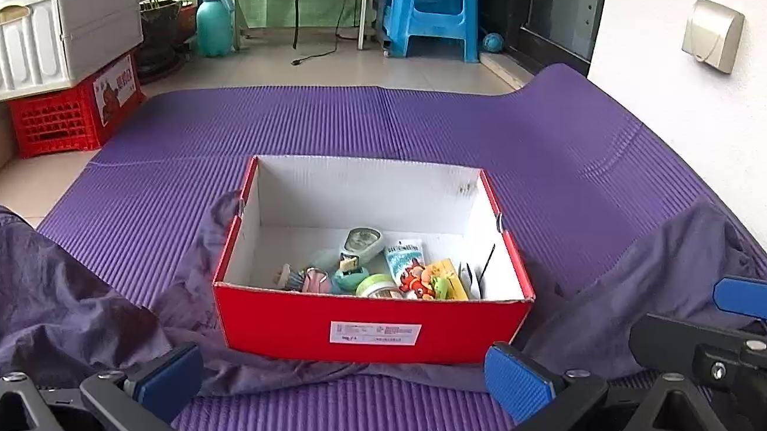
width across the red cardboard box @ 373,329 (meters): 0.278
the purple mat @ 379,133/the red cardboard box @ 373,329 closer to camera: red cardboard box
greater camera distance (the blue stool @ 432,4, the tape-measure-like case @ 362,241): blue stool
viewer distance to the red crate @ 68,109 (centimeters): 77.0
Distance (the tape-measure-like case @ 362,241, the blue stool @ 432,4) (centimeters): 128.6
